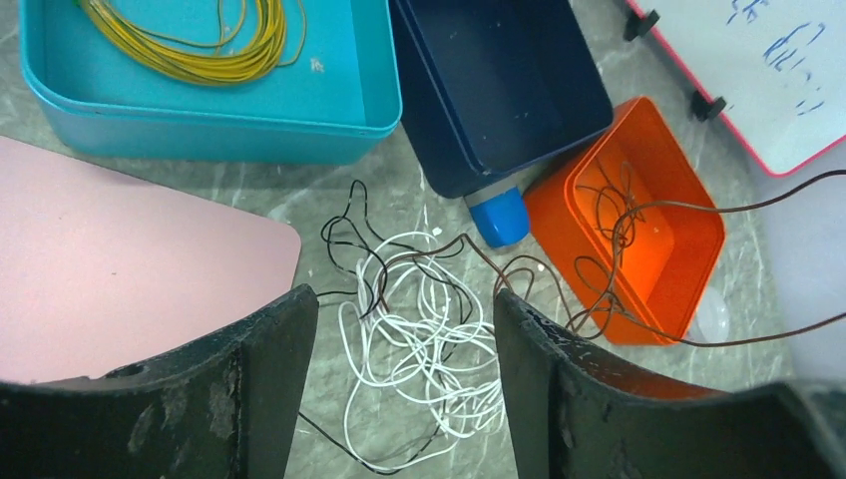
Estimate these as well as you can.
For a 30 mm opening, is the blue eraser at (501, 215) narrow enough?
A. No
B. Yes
A. No
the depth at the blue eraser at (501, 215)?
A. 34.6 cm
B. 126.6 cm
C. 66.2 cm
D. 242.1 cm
A. 34.6 cm
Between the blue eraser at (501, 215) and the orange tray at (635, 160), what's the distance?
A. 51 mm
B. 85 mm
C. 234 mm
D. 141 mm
C. 234 mm
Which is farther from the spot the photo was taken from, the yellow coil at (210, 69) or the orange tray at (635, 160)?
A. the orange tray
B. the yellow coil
A. the orange tray
